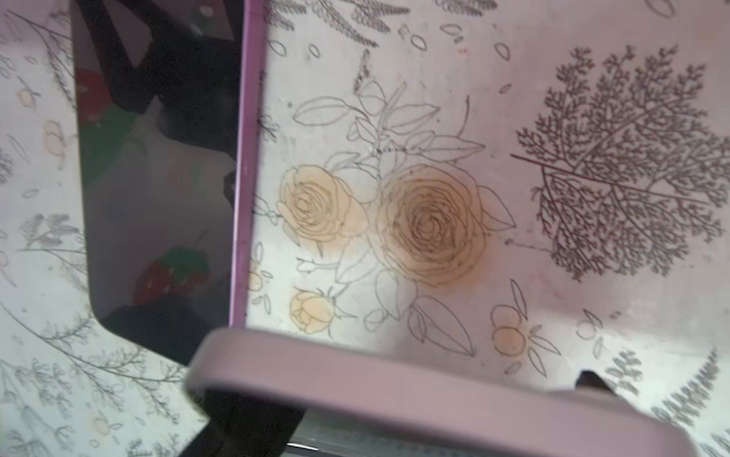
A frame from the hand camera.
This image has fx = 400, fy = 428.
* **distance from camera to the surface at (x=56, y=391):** 24.1 centimetres
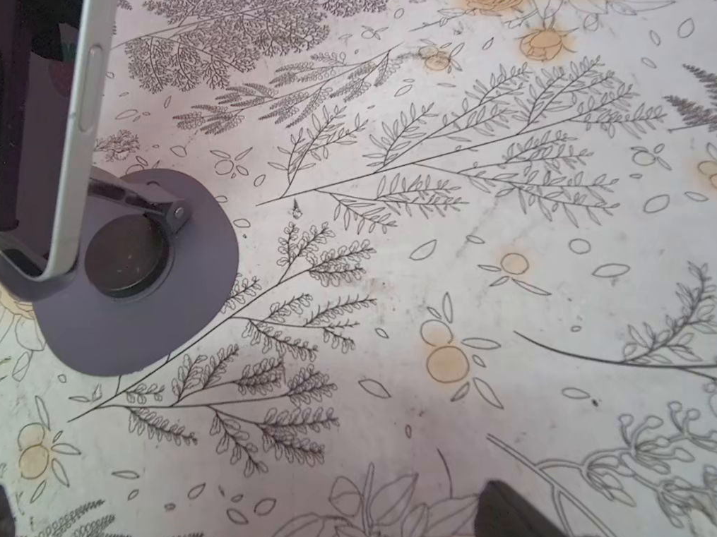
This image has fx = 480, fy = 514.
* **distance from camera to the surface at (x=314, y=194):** 19.3 centimetres
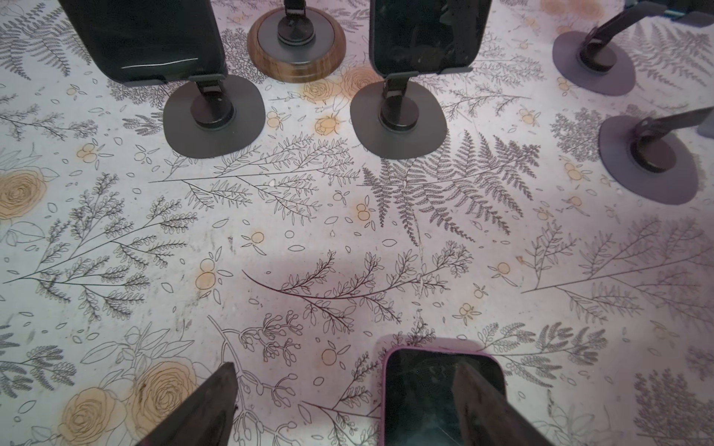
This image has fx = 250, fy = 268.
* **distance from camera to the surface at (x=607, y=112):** 23.5 centimetres
